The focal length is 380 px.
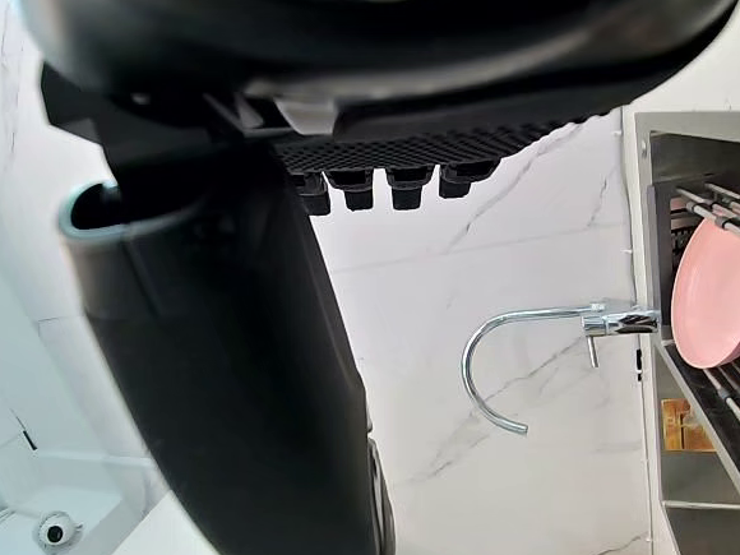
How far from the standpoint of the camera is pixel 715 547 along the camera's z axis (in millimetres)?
636

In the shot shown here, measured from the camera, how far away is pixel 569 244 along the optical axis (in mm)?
736

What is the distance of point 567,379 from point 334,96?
0.920 metres

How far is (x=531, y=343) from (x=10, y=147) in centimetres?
147.4

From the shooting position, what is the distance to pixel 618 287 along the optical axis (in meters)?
0.734

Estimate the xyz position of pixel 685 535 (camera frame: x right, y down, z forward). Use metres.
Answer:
(0.569, 0.465, 0.672)

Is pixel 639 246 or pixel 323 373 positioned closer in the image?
pixel 323 373

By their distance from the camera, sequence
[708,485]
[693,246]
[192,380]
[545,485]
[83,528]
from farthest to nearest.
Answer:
[83,528] → [545,485] → [708,485] → [693,246] → [192,380]

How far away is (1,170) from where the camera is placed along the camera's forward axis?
3.679 feet

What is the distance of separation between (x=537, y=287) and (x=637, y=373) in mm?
265

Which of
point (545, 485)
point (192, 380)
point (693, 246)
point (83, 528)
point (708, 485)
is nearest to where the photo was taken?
point (192, 380)

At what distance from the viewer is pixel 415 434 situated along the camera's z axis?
3.327ft

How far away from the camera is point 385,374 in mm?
979

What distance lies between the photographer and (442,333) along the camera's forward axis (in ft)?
2.909

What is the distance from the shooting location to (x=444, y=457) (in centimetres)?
100.8

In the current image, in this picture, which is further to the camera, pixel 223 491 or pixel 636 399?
pixel 636 399

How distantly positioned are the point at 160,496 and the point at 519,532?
49.43 inches

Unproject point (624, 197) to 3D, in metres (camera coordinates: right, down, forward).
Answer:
(0.452, -0.143, 0.682)

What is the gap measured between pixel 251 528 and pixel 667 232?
645 mm

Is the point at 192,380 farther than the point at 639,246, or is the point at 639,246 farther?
the point at 639,246

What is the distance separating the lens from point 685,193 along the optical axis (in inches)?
19.22

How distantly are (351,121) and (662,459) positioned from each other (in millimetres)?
913

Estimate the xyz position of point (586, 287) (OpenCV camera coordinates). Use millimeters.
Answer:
(424, 20, 752)
